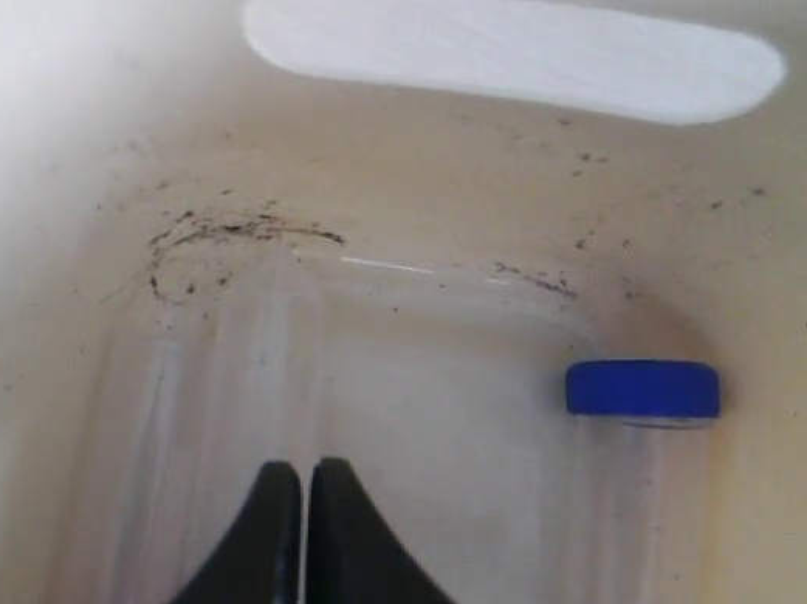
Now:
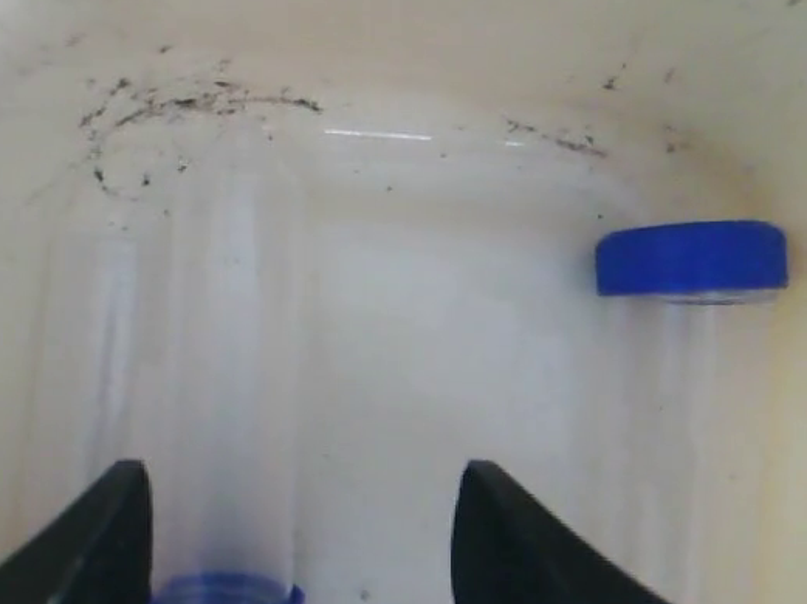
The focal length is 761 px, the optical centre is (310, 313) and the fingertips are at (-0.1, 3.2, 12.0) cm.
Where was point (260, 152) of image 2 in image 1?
[291, 273]
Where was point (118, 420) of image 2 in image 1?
[154, 497]
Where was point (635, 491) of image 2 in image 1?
[595, 584]
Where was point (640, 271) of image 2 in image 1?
[604, 396]
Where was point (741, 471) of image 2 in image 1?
[683, 573]
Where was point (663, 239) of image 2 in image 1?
[624, 371]
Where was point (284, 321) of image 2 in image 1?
[302, 416]
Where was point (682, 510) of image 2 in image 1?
out of view
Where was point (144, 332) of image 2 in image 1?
[180, 419]
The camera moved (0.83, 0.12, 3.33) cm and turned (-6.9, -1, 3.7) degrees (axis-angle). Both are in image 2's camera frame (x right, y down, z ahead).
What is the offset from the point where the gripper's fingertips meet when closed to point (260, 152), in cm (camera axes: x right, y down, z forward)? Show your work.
Match in image 1: (291, 273)
Lens distortion: small
With the camera's turn undone = (291, 273) rotated by (6.9, 1, -3.7) degrees = (299, 181)
Shift in x = 299 − 260 = 39 px
Pixels from centre = 299 − 310 = -11 px
Depth = (focal length × move right − pixels from centre × move ahead) / shift = (761 × 0.83 − (-11) × 3.33) / 39 = (631.63 − (-36.63)) / 39 = 668.26 / 39 = 17.1 cm
Right of the camera = (x − centre x) × depth / focal length = (260 − 310) × 17.1 / 761 = -1.1 cm
Down from the camera = (y − centre y) × depth / focal length = (152 − 313) × 17.1 / 761 = -3.6 cm
From the fingertips = (right, down, depth) − fingertips = (-1.1, -3.6, 17.1) − (-0.1, 3.2, 12.0) = (-1.0, -6.8, 5.1) cm
Would closing now pinch that exact spot? no
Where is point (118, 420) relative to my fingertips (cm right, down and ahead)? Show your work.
Match in image 1: (154, 497)
Lens distortion: small
With the camera's turn undone = (154, 497) rotated by (6.9, 1, -3.7) degrees = (180, 411)
Shift in x = 180 − 118 = 62 px
Pixels from centre = 180 − 310 = -130 px
Depth = (focal length × move right − pixels from centre × move ahead) / shift = (761 × 0.83 − (-130) × 3.33) / 62 = (631.63 − (-432.9)) / 62 = 1064.53 / 62 = 17.2 cm
Right of the camera = (x − centre x) × depth / focal length = (118 − 310) × 17.2 / 761 = -4.3 cm
Down from the camera = (y − centre y) × depth / focal length = (420 − 313) × 17.2 / 761 = 2.4 cm
From the fingertips = (right, down, depth) − fingertips = (-4.3, 2.4, 17.2) − (-0.1, 3.2, 12.0) = (-4.2, -0.8, 5.2) cm
Would closing now pinch that exact spot? no
